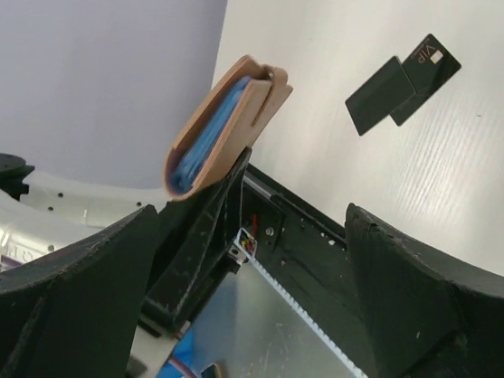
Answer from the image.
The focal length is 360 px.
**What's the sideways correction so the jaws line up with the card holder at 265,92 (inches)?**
Right by 0.3 inches.

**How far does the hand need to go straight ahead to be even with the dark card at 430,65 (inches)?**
8.8 inches.

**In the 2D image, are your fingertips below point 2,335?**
No.

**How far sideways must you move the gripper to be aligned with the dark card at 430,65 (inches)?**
Right by 6.9 inches.

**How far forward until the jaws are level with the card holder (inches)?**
3.0 inches.

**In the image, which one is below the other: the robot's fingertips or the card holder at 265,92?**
The robot's fingertips.

